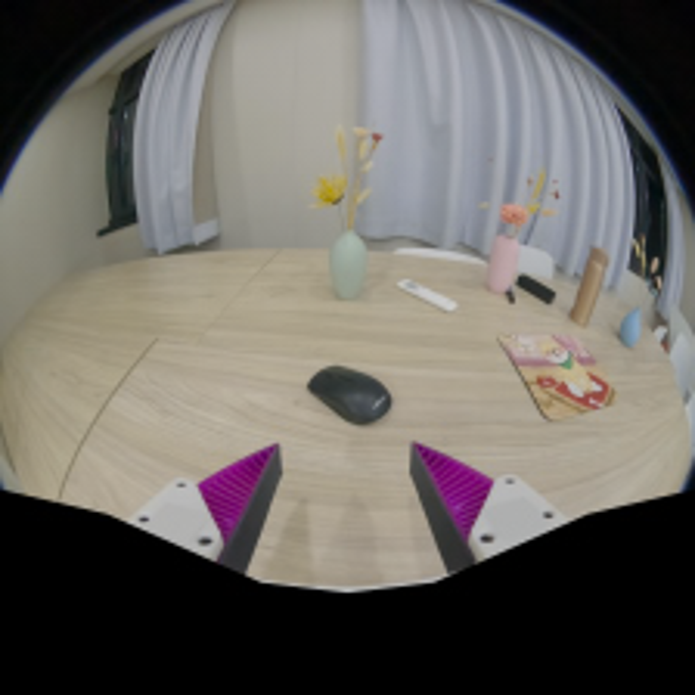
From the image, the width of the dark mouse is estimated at 5.2 cm.
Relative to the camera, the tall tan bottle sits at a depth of 50.0 cm.
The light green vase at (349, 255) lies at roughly 46.6 cm from the camera.
